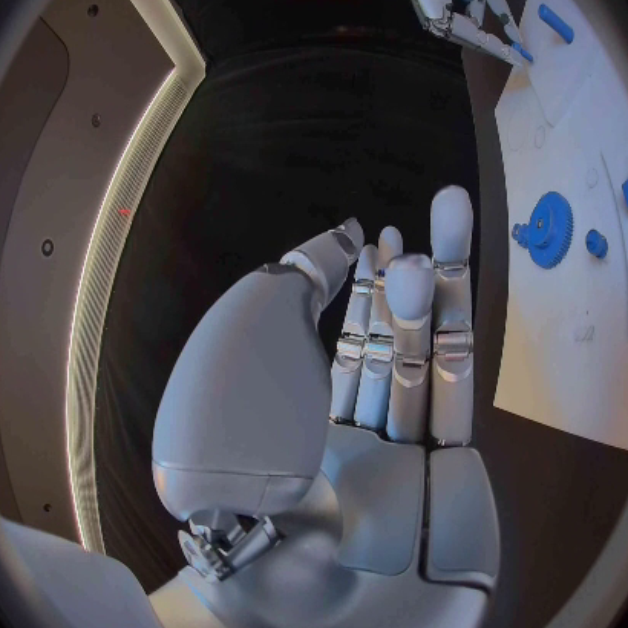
I'd like to know the distance between the surface at (179,276) and the surface at (497,339). I need it in inches.
Answer:
Approx. 38.4 inches
What depth would a depth sensor at the camera report for the surface at (291,202)? I need it in inches.
Answer:
Approx. 26.6 inches
camera to the surface at (155,253) distance pls
I need it in inches.
Answer:
Approx. 32.5 inches
Which one is closer to the lens, the surface at (141,305) or the surface at (377,219), in this image?
Answer:
The surface at (377,219)
